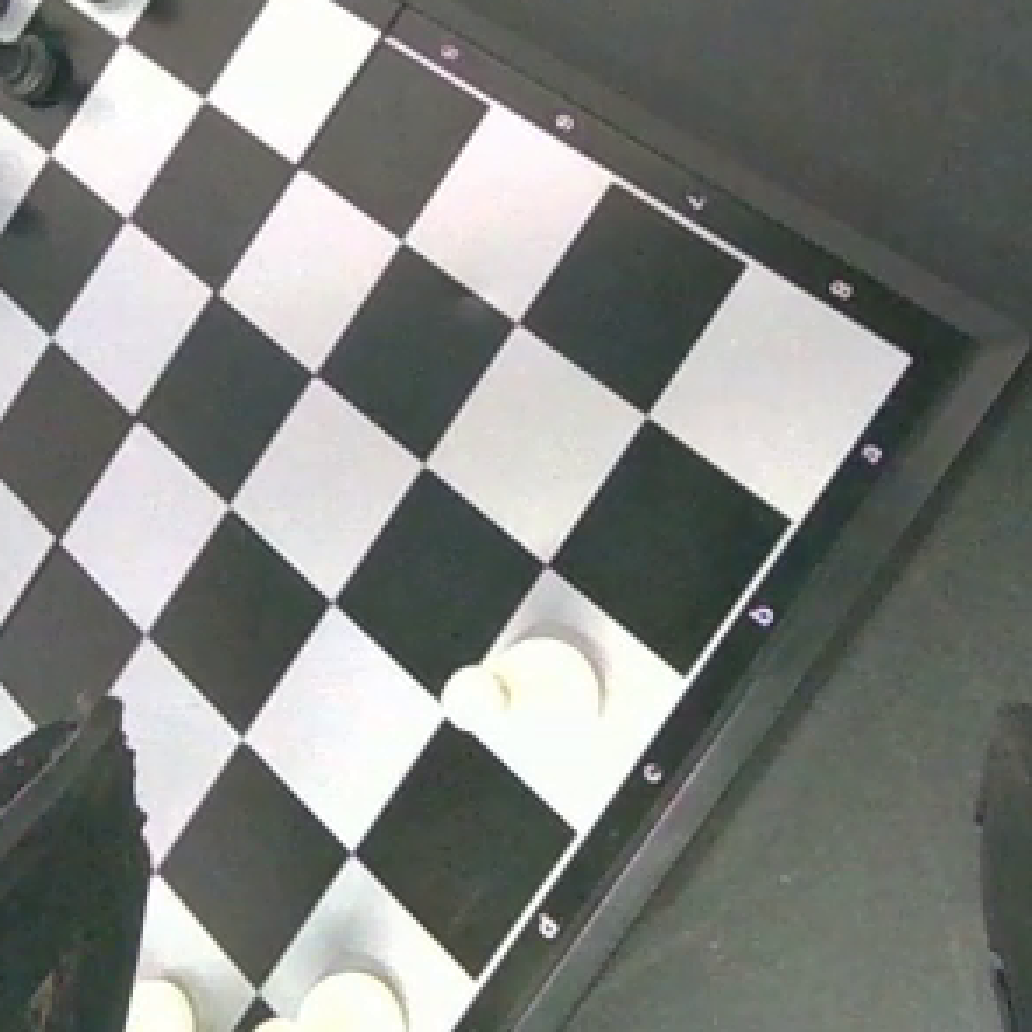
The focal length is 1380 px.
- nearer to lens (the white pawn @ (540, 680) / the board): the white pawn
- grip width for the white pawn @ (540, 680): 1.5cm
